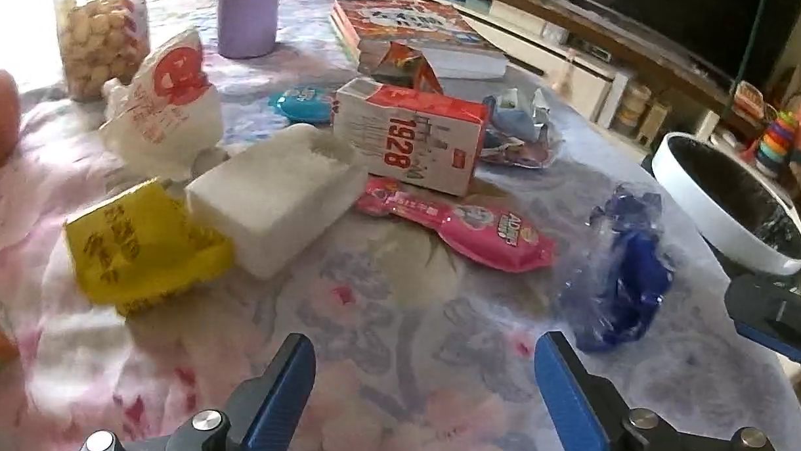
With respect to the pink wrapper at pixel 497,239, what is the relative position of the red-and-white box at pixel 410,135 along the camera's left/right, up/down and forward/back axes? I need it in cm. 4.2 to the left, 5.4 up, 2.1 forward
Which side is the blue packet at pixel 300,103 on compared to the pink wrapper at pixel 497,239 in the image, right or left? left
The blue packet at pixel 300,103 remains still. In the picture, must the pink wrapper at pixel 497,239 travel down or up to get to it? up
Does the red-and-white box at pixel 410,135 come in wider than 12 cm? Write 1 for yes and 0 for no. 0
